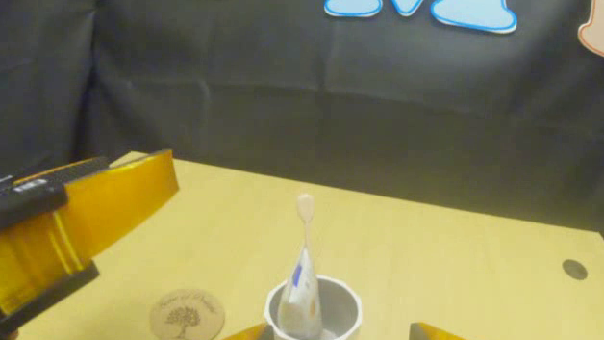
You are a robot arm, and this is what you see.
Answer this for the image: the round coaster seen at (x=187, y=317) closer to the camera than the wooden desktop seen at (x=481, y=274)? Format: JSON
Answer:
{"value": true}
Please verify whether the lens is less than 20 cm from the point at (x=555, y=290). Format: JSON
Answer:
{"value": false}
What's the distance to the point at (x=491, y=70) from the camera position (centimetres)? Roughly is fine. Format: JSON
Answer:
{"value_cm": 45}
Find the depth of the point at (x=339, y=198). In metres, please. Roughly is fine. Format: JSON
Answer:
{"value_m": 0.52}
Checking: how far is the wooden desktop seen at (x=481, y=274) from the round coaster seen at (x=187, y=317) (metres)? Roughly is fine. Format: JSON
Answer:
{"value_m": 0.36}
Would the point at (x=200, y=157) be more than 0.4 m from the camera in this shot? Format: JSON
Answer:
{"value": true}
